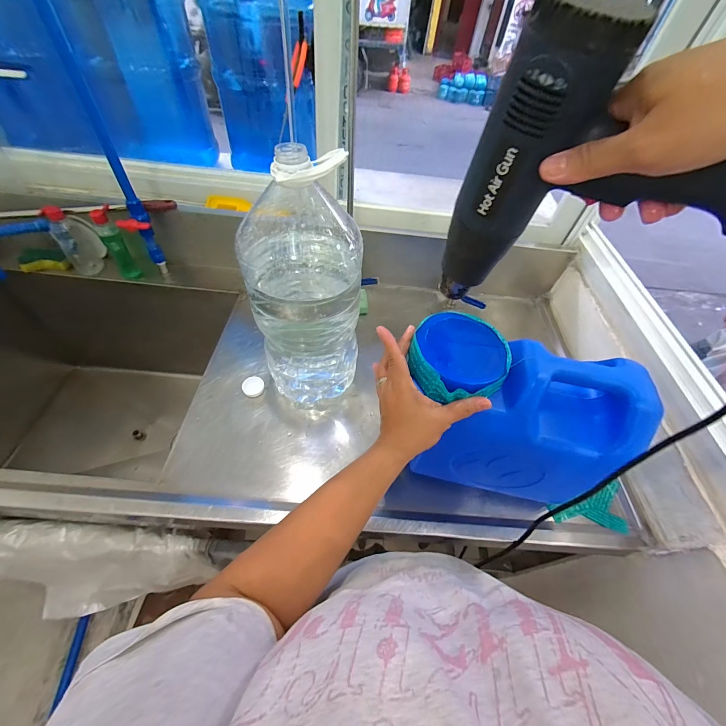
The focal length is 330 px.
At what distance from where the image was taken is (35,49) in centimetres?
72.5

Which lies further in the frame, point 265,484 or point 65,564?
point 65,564

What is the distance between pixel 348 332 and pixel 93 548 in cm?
80.3

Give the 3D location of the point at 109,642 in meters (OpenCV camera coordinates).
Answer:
(-0.180, 0.199, 0.232)

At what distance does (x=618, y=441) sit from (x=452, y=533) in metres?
0.256

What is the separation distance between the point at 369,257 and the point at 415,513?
573 mm

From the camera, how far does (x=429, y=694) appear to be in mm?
168

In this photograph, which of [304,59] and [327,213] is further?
[304,59]

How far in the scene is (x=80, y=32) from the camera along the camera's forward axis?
720 mm

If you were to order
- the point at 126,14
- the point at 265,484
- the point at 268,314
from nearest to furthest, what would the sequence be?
the point at 268,314 < the point at 265,484 < the point at 126,14

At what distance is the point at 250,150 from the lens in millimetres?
867

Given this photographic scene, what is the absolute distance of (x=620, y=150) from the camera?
0.198 m

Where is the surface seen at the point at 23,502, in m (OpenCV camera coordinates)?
(-0.499, 0.205, 0.479)

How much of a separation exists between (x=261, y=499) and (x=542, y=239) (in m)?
0.866

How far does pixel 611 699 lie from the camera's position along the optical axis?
163 millimetres

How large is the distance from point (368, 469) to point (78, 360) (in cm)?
113.4

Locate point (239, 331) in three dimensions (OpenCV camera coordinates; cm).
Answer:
(-27.1, -6.9, 71.8)

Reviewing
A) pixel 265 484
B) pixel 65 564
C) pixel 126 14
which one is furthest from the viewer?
pixel 65 564

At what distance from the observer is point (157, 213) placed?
0.734 m

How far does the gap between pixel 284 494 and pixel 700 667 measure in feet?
1.950

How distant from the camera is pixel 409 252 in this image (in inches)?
31.45

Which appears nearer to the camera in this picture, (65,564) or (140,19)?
(140,19)

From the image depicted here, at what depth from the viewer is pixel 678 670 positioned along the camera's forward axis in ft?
1.453
